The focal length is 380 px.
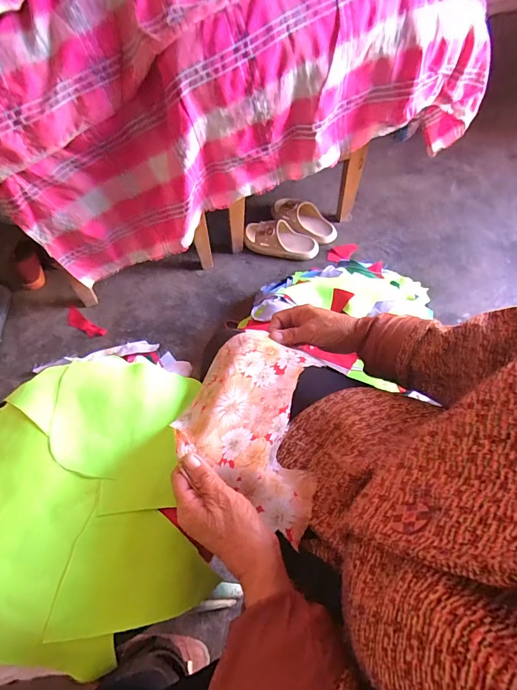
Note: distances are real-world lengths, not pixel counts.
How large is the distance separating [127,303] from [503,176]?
124.4 cm

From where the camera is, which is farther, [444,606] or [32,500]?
[32,500]

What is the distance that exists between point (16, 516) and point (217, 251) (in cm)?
89.1

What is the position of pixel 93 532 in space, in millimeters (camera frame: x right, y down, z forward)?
(-166, 189, 360)

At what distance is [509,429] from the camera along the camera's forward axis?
24.9 centimetres

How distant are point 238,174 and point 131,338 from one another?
0.48 meters

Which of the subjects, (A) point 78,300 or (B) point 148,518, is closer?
(B) point 148,518

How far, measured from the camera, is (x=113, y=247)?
0.89 m

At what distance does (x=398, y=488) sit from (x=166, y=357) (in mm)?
772

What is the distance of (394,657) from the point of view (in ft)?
0.62

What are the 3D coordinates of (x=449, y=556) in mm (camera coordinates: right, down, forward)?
(99, 111, 198)

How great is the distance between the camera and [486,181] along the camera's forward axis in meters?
1.31

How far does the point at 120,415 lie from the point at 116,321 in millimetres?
651

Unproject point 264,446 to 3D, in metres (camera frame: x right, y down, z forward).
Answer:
(0.004, 0.104, 0.379)

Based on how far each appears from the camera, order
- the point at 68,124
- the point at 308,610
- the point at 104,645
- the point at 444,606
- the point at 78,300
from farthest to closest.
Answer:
the point at 78,300 → the point at 68,124 → the point at 104,645 → the point at 308,610 → the point at 444,606

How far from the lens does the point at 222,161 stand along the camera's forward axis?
77.5 centimetres

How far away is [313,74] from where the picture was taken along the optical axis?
2.239ft

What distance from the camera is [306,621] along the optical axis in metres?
0.28

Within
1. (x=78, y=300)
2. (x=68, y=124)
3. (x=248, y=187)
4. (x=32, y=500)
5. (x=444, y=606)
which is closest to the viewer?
(x=444, y=606)

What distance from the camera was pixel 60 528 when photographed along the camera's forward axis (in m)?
0.36

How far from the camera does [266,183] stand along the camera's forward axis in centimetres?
83.8

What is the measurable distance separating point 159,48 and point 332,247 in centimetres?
66.0

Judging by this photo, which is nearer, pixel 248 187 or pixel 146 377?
pixel 146 377
